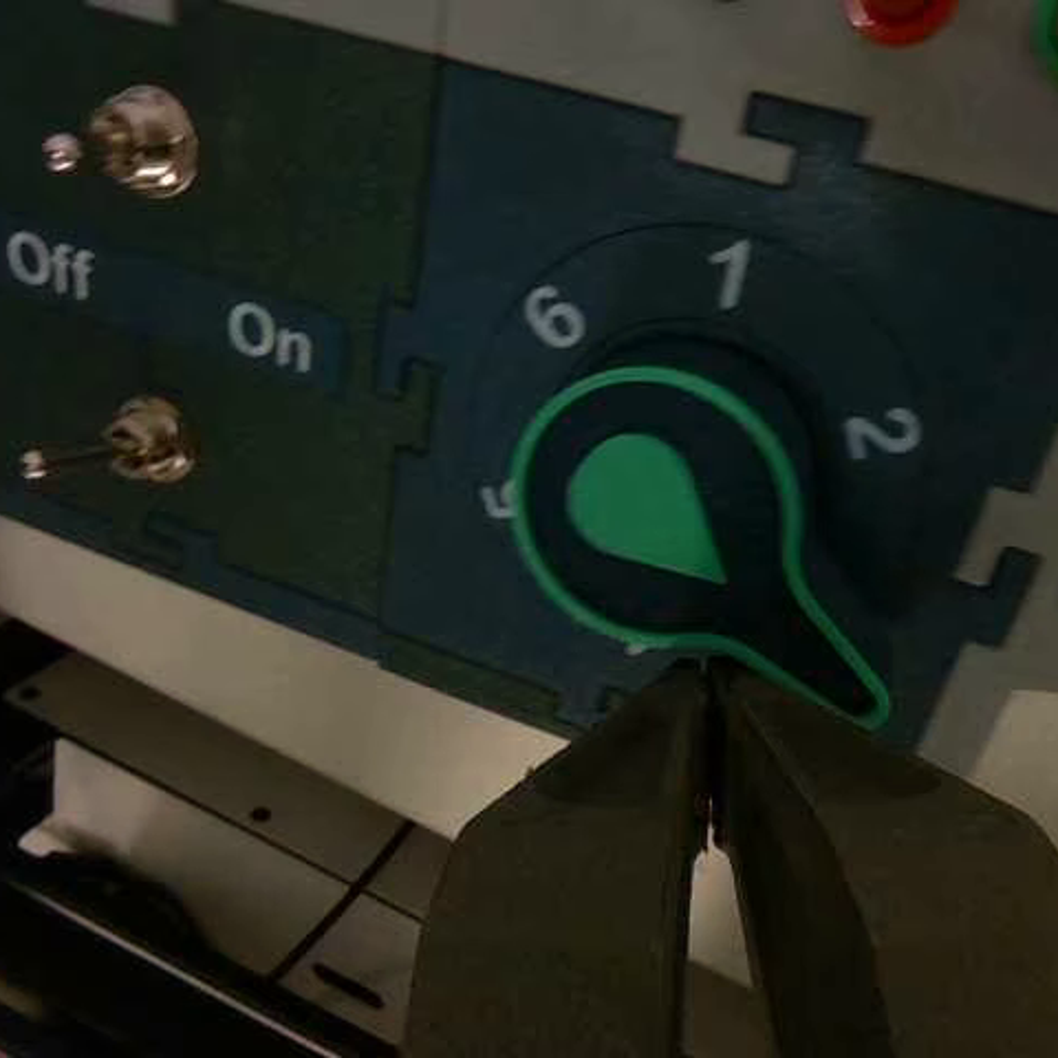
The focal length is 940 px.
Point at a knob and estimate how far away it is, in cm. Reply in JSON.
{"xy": [651, 514], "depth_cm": 12.8}
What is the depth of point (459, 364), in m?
0.152
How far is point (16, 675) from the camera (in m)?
0.505
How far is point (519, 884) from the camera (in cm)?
7.4
